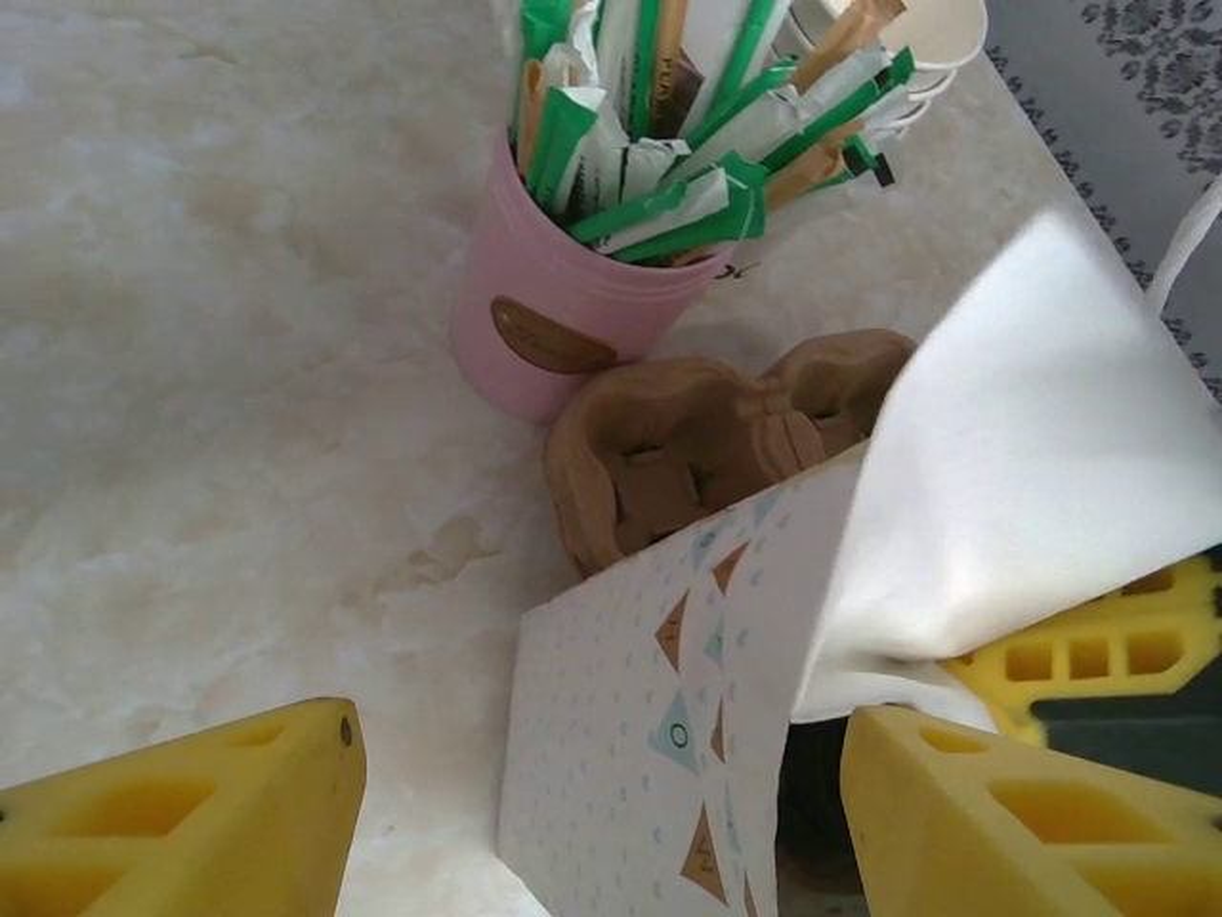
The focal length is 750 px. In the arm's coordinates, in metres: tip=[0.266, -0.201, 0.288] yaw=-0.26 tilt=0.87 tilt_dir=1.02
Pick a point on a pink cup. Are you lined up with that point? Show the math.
Pink cup: at (554, 306)
Where the gripper would land if lowered vertically: (406, 746)
Error right in the picture ≈ 0.032 m
Error up in the picture ≈ 0.163 m
Picture right, in the arm's axes = (cos(yaw), sin(yaw)) = (cos(-0.26), sin(-0.26)) = (0.966, -0.257)
Picture up, in the arm's axes = (-sin(yaw), cos(yaw)) = (0.257, 0.966)
Move = error right × picture right + error up × picture up = 0.032 × (0.966, -0.257) + 0.163 × (0.257, 0.966) = (0.073, 0.149) m
New position = tip + move = (0.266, -0.201) + (0.073, 0.149) = (0.339, -0.052) m
Length of the move = √(0.073² + 0.149²) = 0.166 m
Lined up (within 0.02 m)? 0.166 ≥ 0.02, so no
